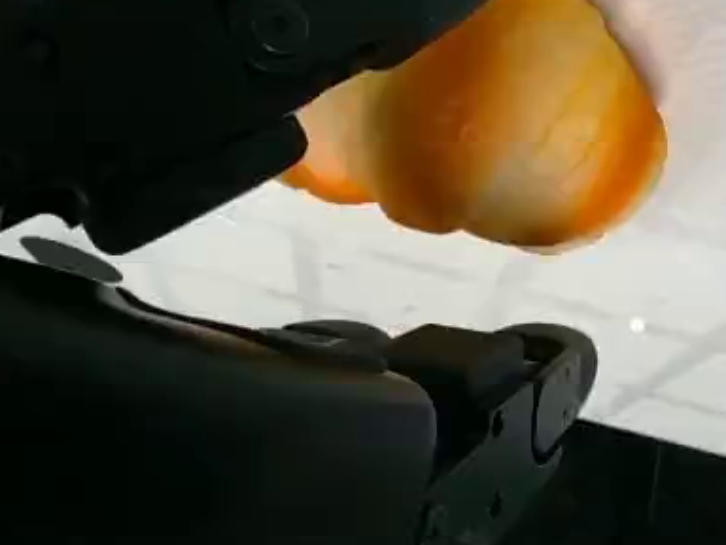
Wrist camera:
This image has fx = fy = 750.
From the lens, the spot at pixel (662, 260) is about 24 centimetres away.
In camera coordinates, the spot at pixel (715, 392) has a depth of 35 centimetres.
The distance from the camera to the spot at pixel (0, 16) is 7 centimetres.
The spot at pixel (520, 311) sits 32 centimetres from the camera.
